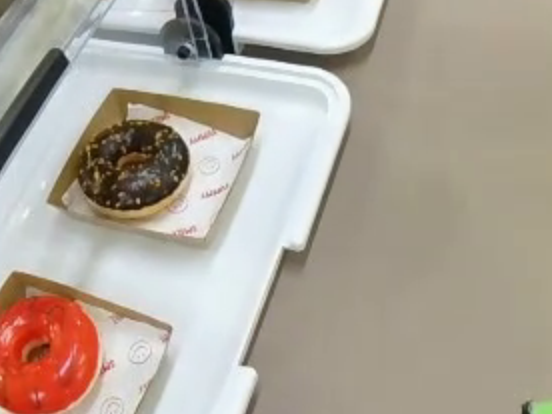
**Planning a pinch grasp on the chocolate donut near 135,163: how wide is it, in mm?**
87

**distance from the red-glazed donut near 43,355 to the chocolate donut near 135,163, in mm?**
176

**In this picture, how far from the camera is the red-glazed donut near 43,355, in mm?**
500

